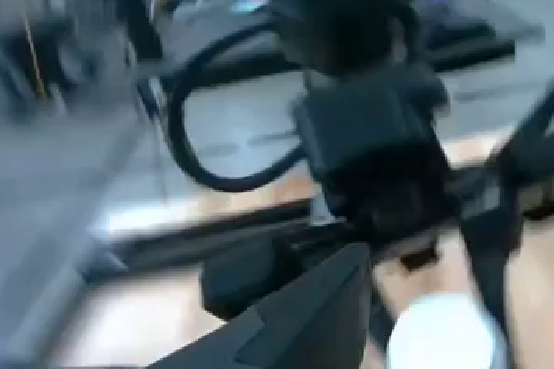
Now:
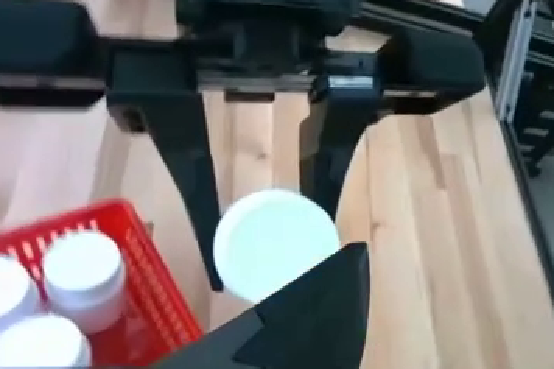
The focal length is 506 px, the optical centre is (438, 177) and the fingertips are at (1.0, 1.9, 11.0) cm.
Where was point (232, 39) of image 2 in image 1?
[370, 211]
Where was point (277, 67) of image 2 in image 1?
[425, 222]
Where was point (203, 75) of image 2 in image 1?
[379, 253]
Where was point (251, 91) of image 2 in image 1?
[415, 250]
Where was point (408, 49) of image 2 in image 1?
[512, 152]
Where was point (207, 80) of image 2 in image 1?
[384, 255]
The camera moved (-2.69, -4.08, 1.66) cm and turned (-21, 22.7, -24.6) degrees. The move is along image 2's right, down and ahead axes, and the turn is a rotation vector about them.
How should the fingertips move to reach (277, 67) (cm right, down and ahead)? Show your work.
Match in image 1: (425, 222)
Lens distortion: small
Without the rotation = (425, 222) rotated by (21, -22.7, 24.6) degrees = (233, -28)
Disparity in y = -28 − 67 = -95 px
Pixels from centre = -28 − 177 = -205 px
Depth = (focal length × move down − pixels from centre × move ahead) ÷ disparity = (506 × (-4.08) − (-205) × 1.66) ÷ (-95) = (-2064.48 − (-340.3)) ÷ (-95) = -1724.18 ÷ (-95) = 18.1 cm
Right of the camera = (x − centre x) × depth ÷ focal length = (277 − 438) × 18.1 ÷ 506 = -5.8 cm
Down from the camera = (y − centre y) × depth ÷ focal length = (67 − 177) × 18.1 ÷ 506 = -3.9 cm
From the fingertips = (right, down, depth) − fingertips = (-5.8, -3.9, 18.1) − (1.0, 1.9, 11.0) = (-6.8, -5.8, 7.1) cm
Is that point where the fingertips would close? no
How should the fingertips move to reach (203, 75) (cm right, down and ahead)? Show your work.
Match in image 1: (379, 253)
Lens distortion: small
Without the rotation = (379, 253) rotated by (21, -22.7, 24.6) degrees = (165, -21)
Disparity in y = -21 − 75 = -96 px
Pixels from centre = -21 − 177 = -198 px
Depth = (focal length × move down − pixels from centre × move ahead) ÷ disparity = (506 × (-4.08) − (-198) × 1.66) ÷ (-96) = (-2064.48 − (-328.68)) ÷ (-96) = -1735.8 ÷ (-96) = 18.1 cm
Right of the camera ≈ -8.5 cm
Down from the camera ≈ -3.7 cm
From the fingertips = (right, down, depth) − fingertips = (-8.5, -3.7, 18.1) − (1.0, 1.9, 11.0) = (-9.5, -5.6, 7.1) cm
Is that point where the fingertips would close? no
